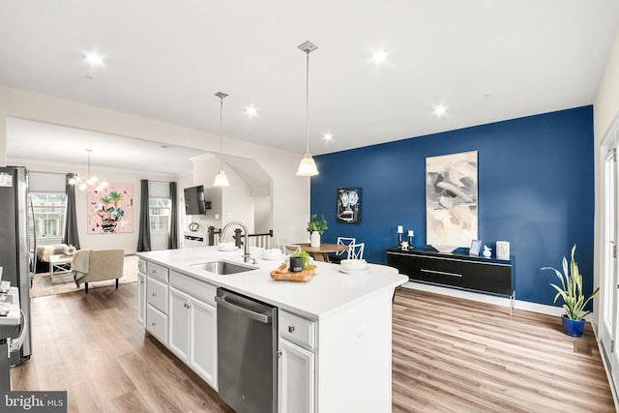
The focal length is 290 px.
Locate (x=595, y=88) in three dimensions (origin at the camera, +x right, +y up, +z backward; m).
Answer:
(3.04, 1.25, -3.13)

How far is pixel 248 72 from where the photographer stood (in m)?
2.82

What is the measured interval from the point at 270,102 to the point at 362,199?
3002 mm

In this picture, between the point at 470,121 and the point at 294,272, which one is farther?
the point at 470,121

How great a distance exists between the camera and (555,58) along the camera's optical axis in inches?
99.6

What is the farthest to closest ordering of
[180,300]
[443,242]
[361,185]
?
[361,185] → [443,242] → [180,300]

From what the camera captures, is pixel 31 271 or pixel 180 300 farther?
pixel 31 271

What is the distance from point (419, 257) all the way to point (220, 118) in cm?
367

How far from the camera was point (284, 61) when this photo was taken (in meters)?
2.62

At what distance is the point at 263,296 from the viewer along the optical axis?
5.59 feet

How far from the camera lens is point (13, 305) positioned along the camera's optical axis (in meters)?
1.41

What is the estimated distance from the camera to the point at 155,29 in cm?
216

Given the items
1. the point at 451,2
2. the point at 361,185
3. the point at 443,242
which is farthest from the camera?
the point at 361,185

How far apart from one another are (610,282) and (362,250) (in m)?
3.35

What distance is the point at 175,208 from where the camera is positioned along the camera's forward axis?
10.1m

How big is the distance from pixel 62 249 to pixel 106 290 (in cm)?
296

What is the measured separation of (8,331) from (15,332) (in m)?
0.17

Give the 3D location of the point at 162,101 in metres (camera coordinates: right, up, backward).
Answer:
(-1.77, 1.27, -3.56)

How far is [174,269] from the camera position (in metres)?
2.57

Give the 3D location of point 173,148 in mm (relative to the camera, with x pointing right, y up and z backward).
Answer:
(-2832, 1209, -6145)

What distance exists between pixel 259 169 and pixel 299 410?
492 centimetres

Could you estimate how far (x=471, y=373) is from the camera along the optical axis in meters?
2.49

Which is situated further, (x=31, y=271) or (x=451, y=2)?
(x=31, y=271)
